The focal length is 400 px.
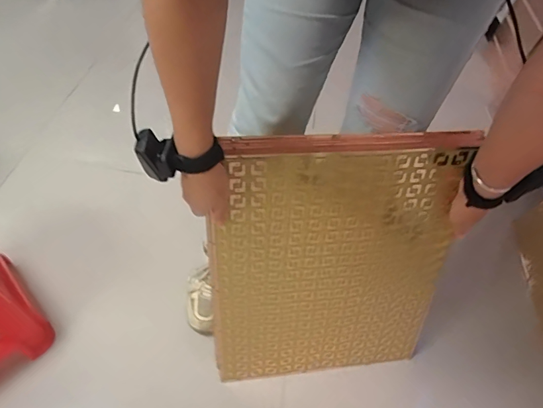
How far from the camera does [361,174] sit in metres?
0.571

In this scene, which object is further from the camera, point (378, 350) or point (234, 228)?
point (378, 350)

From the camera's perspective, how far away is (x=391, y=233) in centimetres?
63.7

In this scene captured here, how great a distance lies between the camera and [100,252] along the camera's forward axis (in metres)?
1.020

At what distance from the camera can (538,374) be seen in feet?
3.500

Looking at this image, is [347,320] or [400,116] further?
[347,320]

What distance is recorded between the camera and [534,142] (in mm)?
412

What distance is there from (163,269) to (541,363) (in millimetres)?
1039

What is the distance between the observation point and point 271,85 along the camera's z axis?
56.8 centimetres

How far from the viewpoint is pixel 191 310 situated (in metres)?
0.848

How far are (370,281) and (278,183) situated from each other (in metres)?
0.265

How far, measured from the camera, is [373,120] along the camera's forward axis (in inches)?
22.25

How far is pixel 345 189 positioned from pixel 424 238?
0.173 m

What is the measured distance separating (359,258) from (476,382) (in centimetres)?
77.2

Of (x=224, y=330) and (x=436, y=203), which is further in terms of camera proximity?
(x=224, y=330)

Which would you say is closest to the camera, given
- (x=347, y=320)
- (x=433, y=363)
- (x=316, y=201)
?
(x=316, y=201)

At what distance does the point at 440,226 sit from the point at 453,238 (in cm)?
4.4

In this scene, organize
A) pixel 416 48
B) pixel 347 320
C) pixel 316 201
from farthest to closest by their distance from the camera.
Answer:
1. pixel 347 320
2. pixel 316 201
3. pixel 416 48

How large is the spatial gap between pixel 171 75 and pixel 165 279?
0.737 m

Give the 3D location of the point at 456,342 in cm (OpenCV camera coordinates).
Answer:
(57.3, 43.0, 125.1)

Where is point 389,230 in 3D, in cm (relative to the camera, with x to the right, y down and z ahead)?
(18.5, 4.2, 63.2)

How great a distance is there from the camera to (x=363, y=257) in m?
0.659

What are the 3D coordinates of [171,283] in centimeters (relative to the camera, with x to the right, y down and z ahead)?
(-25.3, 20.3, 102.6)
